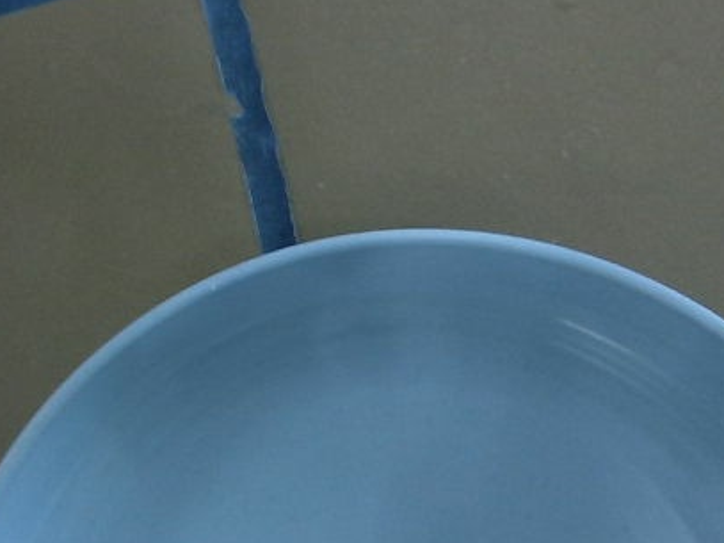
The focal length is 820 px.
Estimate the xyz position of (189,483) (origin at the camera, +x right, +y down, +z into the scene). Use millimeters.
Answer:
(-38, 47, 178)

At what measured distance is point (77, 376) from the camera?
0.541ft

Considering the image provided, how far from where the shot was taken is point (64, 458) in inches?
6.64

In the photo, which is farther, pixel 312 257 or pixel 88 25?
pixel 88 25

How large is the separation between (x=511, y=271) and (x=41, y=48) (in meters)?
0.127

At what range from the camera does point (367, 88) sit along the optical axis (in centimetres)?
19.9

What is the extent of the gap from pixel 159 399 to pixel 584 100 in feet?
0.390

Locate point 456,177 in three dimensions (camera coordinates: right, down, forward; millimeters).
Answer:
(22, -22, 195)

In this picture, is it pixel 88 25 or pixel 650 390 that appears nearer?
pixel 650 390

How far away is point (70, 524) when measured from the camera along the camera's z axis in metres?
0.171

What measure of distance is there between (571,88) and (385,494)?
10.3cm

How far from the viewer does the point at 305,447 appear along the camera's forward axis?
0.591 ft

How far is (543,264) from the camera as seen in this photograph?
168mm

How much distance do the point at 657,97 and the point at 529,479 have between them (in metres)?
0.092

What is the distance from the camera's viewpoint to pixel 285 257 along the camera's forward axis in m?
0.167

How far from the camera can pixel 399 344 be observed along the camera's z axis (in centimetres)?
18.1

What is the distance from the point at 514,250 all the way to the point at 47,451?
0.105 metres

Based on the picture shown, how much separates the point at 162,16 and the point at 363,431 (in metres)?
0.112

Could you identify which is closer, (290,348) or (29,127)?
(290,348)

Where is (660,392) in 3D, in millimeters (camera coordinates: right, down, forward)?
(62, 25, 177)

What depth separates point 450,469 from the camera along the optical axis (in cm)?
18.0
